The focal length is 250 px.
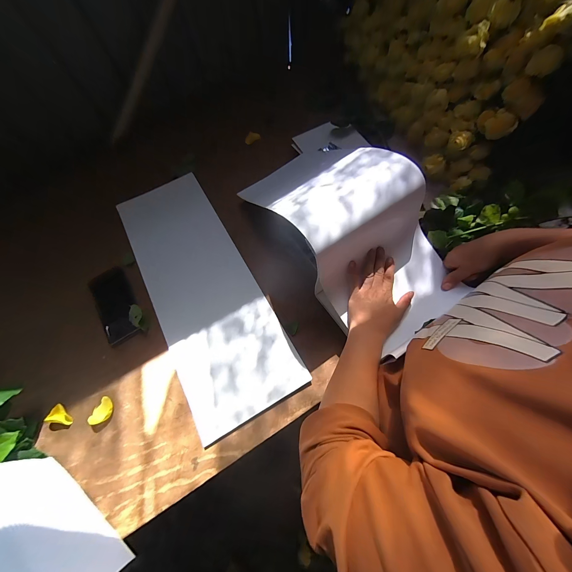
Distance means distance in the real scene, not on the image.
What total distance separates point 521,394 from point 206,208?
25.08 inches

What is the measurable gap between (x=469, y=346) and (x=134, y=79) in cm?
114.3

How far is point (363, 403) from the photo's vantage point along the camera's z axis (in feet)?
0.89

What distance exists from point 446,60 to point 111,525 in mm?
1010

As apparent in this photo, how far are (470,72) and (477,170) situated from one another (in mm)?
181

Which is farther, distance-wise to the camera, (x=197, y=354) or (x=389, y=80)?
(x=389, y=80)

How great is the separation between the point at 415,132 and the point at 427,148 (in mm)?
53

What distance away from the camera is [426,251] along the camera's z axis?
0.45m

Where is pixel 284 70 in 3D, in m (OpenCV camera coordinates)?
(-0.004, -0.729, 0.853)

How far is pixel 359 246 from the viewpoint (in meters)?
0.42

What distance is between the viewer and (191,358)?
1.548ft

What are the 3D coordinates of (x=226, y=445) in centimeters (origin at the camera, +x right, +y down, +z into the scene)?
(-9.9, 26.5, 41.9)

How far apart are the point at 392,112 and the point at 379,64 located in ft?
0.41

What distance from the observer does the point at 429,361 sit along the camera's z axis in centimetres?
20.9

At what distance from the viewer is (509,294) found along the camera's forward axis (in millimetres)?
221

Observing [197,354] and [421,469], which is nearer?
[421,469]

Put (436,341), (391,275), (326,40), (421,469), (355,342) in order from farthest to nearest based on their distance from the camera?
(326,40) → (391,275) → (355,342) → (436,341) → (421,469)

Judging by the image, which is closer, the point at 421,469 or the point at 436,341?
the point at 421,469

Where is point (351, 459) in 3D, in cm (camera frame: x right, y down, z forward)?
(5.3, 14.0, 20.2)

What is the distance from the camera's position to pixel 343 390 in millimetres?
287

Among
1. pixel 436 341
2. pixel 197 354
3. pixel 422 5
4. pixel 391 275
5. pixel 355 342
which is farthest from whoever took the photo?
pixel 422 5

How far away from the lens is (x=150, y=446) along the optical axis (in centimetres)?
42.2

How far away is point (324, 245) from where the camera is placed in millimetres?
353
